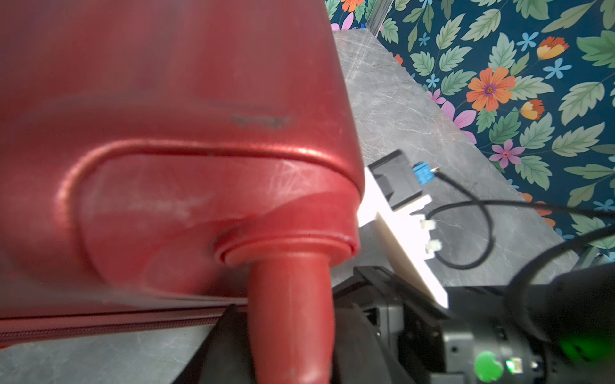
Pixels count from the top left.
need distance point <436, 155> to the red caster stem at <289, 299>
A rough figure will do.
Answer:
51 cm.
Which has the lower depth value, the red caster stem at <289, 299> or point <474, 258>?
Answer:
The red caster stem at <289, 299>.
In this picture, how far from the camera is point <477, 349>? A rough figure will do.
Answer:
11 cm.
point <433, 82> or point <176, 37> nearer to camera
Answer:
Point <176, 37>.
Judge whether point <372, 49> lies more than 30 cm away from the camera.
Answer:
Yes.
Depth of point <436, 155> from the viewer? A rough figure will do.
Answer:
46 cm.
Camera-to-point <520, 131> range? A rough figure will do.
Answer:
46 cm.
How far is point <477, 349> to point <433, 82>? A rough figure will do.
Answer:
65 cm.
